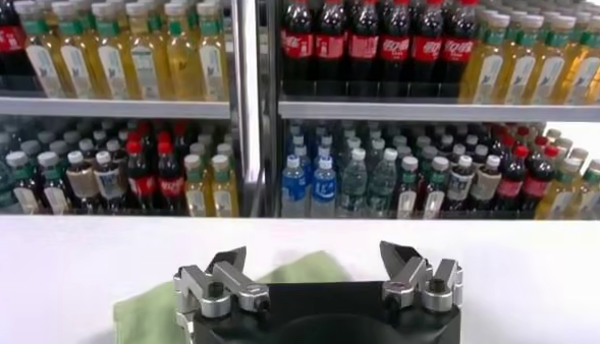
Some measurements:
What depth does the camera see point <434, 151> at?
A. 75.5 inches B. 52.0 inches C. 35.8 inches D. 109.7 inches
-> C.
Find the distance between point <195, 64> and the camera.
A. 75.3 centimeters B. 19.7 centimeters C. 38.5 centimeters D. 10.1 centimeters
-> A.
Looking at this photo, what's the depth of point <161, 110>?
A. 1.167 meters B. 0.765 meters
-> B.
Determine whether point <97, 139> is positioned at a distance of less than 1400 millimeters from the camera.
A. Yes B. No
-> A.
